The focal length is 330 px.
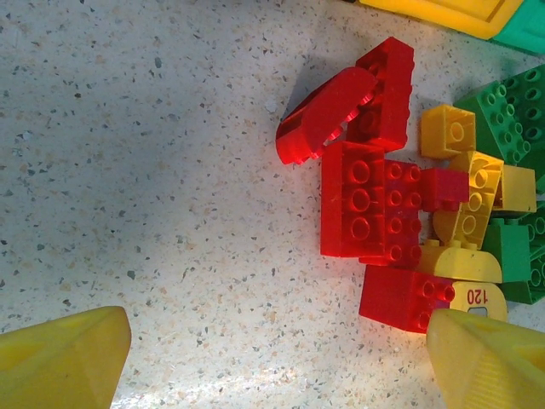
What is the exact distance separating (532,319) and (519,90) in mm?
193

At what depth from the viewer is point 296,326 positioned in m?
0.188

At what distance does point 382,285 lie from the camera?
194 mm

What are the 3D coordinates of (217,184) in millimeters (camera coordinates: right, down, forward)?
(-29, -10, 175)

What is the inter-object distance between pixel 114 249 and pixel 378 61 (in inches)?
7.12

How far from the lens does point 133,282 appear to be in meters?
0.155

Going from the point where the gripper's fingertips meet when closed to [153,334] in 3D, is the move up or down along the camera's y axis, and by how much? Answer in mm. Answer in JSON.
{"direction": "down", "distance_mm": 28}

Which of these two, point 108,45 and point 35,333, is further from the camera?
point 108,45

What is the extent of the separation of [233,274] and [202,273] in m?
0.017

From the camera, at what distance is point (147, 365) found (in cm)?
15.5

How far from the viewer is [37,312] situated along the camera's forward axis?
0.139 meters

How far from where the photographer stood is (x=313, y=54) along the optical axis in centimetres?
20.6

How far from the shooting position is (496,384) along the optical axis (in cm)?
6.5

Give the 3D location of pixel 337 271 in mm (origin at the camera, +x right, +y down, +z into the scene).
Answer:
(40, 41, 202)

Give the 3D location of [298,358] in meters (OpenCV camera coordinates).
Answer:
(0.015, 0.087, 0.187)

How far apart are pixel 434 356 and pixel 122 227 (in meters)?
0.135

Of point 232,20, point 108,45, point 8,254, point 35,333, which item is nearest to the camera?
point 35,333

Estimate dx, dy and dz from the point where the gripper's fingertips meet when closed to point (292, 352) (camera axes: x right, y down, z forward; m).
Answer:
(0.010, 0.049, 0.093)

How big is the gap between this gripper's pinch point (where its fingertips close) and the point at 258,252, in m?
0.089

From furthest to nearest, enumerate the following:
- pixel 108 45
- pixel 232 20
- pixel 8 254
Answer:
pixel 232 20, pixel 108 45, pixel 8 254

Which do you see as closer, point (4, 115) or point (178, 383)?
point (4, 115)

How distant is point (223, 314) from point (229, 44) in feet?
0.480

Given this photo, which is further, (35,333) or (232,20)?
(232,20)

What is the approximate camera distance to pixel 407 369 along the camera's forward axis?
0.719ft

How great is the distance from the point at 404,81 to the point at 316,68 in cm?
5.3

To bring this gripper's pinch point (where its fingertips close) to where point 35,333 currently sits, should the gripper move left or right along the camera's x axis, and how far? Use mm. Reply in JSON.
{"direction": "left", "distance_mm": 54}

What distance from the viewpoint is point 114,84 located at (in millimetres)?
158
